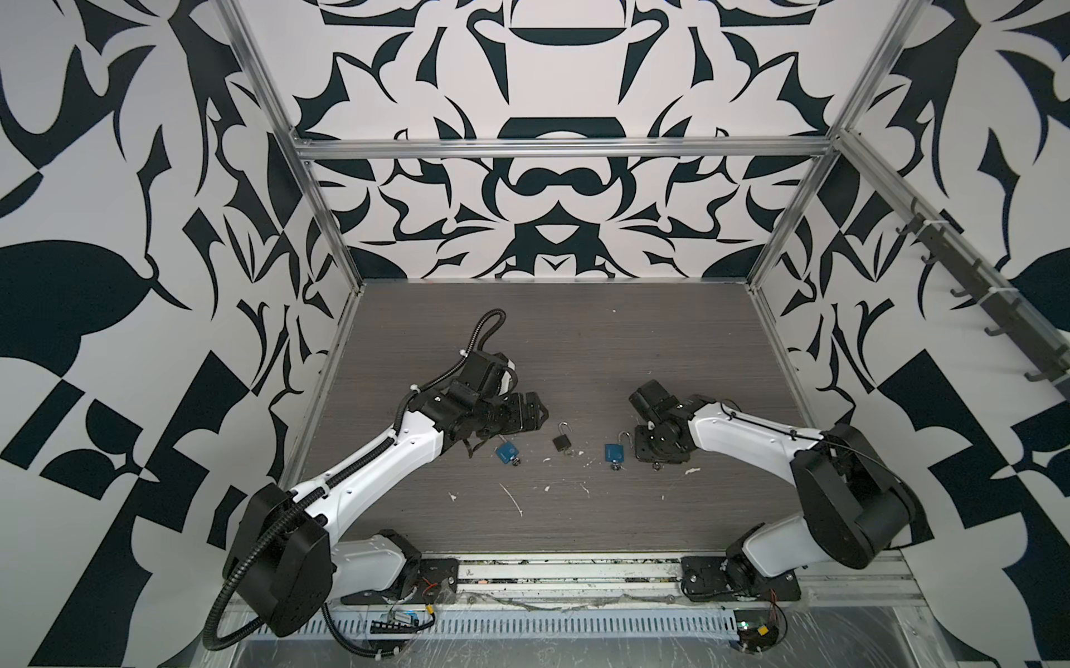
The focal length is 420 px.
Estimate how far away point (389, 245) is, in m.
1.191
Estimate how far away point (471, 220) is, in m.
1.129
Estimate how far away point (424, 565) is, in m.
0.766
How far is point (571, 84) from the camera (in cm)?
86.7
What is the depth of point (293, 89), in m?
0.873
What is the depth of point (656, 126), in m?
0.943
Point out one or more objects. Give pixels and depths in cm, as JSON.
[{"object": "white slotted cable duct", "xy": [666, 624], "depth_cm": 72.1}, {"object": "black padlock", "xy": [562, 442], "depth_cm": 92.6}, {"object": "aluminium base rail", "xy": [889, 581], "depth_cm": 77.1}, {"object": "black corrugated cable conduit", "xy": [486, 314], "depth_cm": 66.0}]
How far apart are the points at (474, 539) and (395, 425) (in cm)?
39.6
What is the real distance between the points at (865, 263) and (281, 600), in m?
1.112
